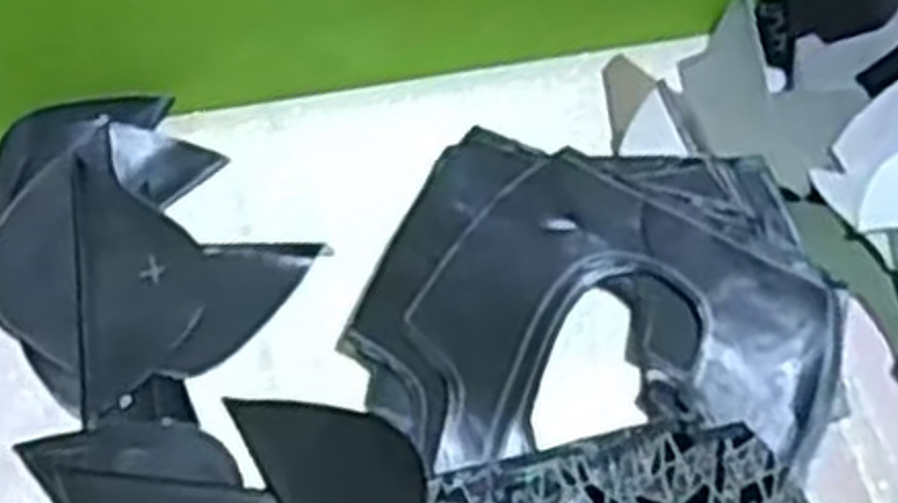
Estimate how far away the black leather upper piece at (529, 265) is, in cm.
63.2
